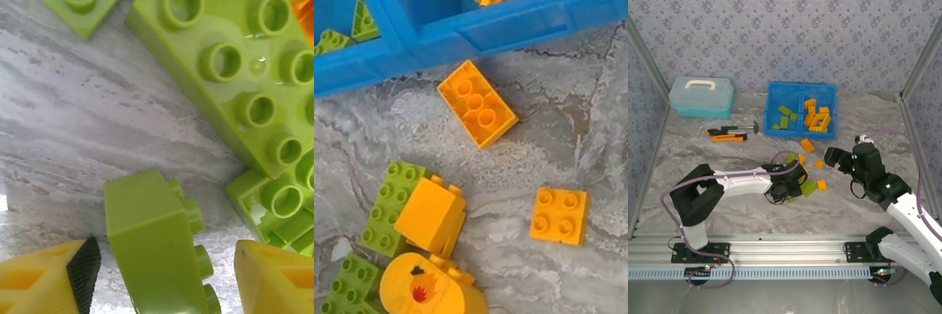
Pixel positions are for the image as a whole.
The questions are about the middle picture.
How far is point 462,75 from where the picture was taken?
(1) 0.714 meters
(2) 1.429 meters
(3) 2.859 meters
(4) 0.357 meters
4
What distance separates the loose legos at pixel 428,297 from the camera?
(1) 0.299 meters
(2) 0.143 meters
1
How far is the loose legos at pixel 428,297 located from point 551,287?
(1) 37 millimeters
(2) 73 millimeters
2
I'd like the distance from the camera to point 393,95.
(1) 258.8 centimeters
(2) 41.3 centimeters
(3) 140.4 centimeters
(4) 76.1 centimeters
2
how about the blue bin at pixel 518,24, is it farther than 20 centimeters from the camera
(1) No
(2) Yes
2
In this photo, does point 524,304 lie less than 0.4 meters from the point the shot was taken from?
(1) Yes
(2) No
1
